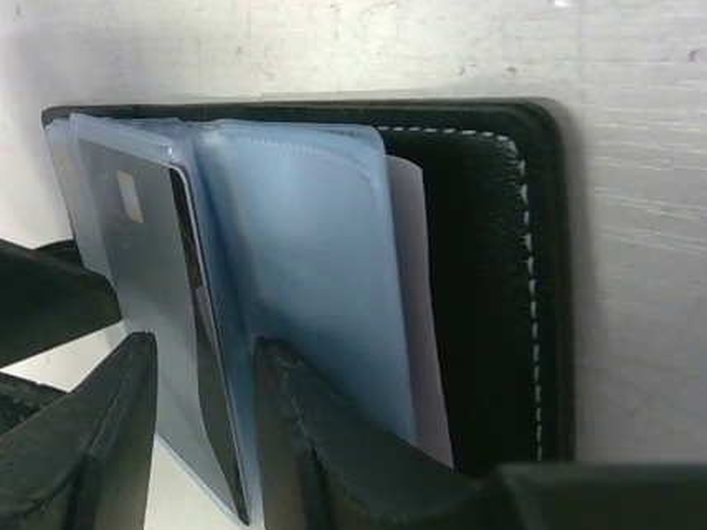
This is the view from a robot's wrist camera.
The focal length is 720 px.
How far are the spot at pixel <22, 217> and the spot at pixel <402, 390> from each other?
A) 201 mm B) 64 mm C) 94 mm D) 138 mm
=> A)
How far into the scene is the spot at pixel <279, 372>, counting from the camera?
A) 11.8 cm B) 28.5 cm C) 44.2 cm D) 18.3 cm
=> A)
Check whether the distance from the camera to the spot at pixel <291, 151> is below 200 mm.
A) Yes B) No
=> A)
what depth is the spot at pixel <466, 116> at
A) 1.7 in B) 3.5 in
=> B)
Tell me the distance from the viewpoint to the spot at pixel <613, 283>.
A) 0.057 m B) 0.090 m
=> B)
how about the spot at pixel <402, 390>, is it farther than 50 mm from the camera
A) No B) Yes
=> B)
